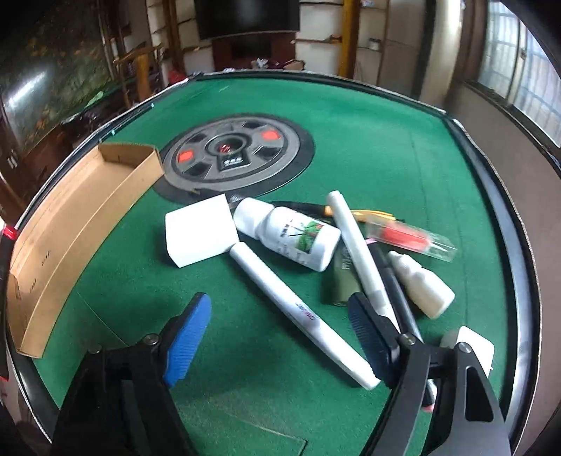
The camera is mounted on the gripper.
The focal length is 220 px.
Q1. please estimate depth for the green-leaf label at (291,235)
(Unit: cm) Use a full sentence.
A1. The z-distance from the camera to the green-leaf label at (291,235) is 14.5 centimeters.

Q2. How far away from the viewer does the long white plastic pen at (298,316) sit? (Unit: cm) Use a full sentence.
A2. The long white plastic pen at (298,316) lies at roughly 13.3 centimeters from the camera.

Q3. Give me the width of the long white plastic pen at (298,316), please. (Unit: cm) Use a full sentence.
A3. The real width of the long white plastic pen at (298,316) is roughly 1.5 centimeters.

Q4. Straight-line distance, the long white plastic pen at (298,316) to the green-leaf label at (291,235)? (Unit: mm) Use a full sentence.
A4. Measured point to point, the long white plastic pen at (298,316) and the green-leaf label at (291,235) are 54 millimeters apart.

